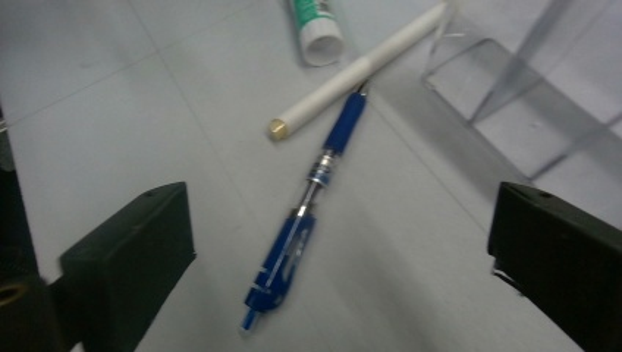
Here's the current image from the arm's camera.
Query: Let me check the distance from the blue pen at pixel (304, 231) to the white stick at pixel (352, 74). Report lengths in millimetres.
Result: Close to 98 millimetres.
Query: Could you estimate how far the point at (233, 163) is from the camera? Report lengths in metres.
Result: Close to 0.181 metres.
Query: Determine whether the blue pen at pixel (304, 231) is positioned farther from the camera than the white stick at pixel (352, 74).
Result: No.
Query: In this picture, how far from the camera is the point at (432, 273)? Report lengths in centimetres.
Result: Close to 14.9 centimetres.
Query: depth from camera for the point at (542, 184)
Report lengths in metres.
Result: Depth: 0.161 metres.
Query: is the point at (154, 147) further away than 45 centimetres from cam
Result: No.
